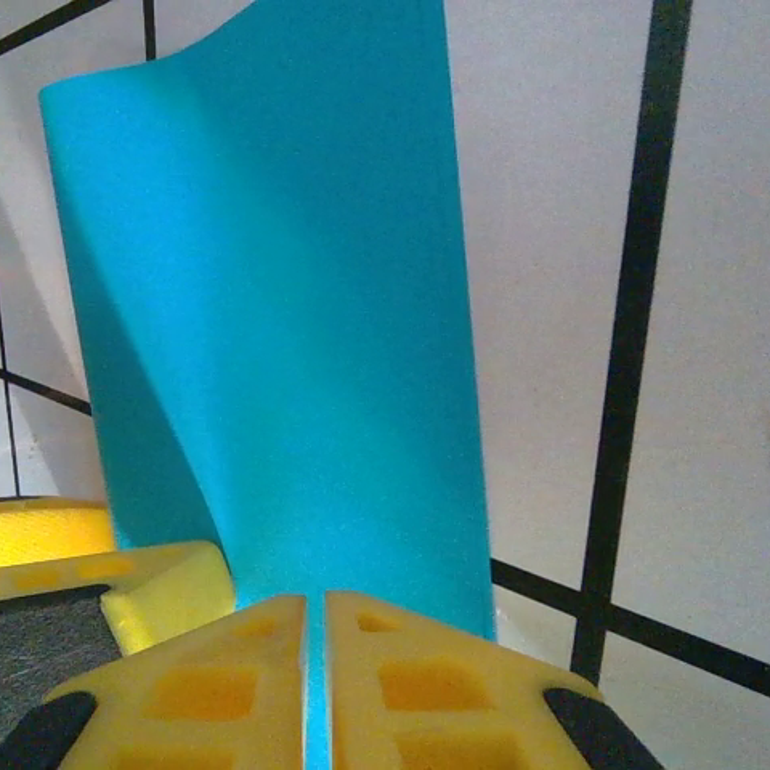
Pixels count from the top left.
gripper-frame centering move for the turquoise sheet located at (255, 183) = left: 1 centimeter, up: 5 centimeters
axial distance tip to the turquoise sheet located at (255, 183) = 5 centimeters
